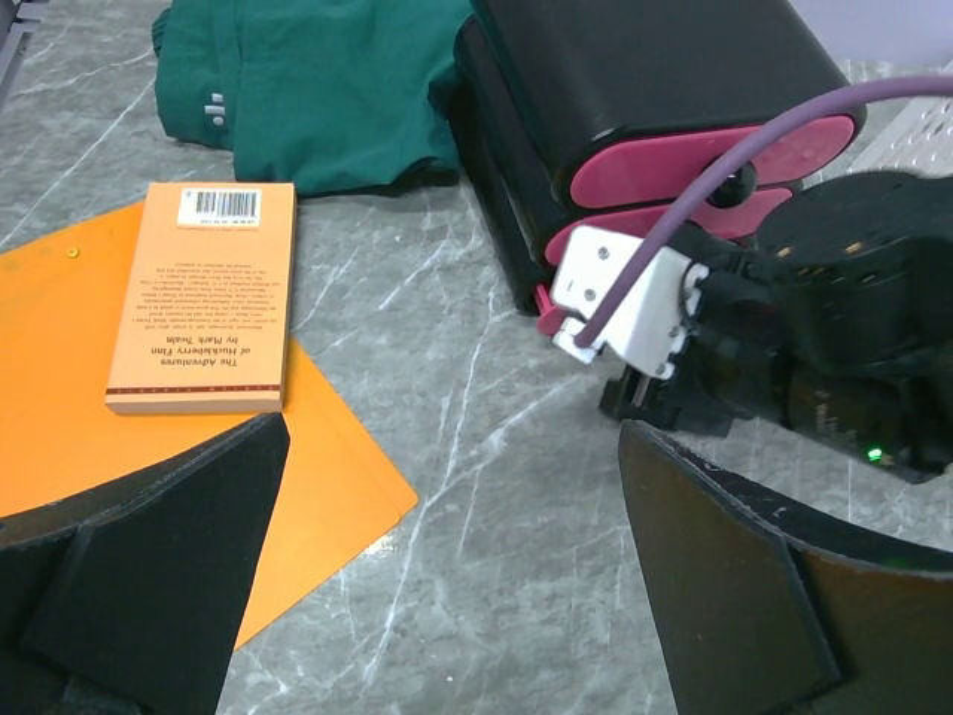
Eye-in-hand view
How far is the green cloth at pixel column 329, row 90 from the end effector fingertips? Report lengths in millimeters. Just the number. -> 404
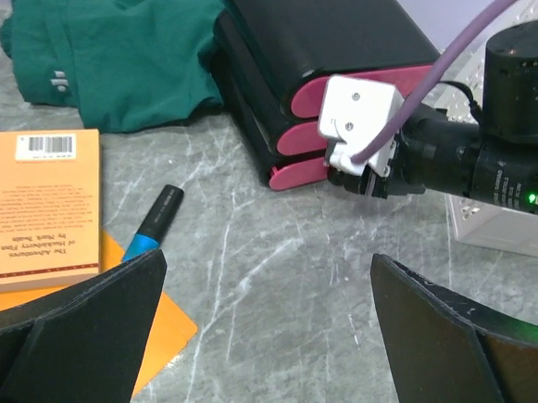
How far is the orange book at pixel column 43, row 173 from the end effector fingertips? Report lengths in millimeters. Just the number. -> 342
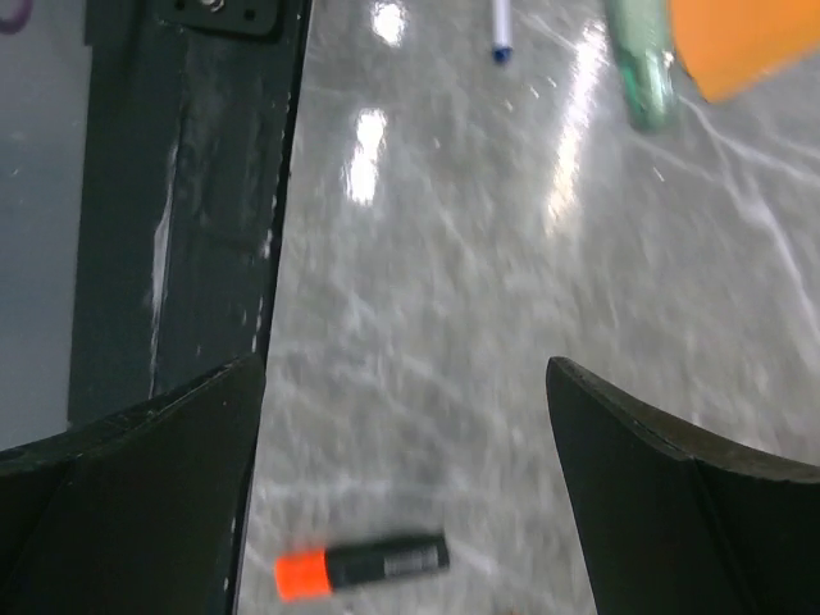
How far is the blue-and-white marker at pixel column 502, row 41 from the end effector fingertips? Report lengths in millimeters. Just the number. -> 202
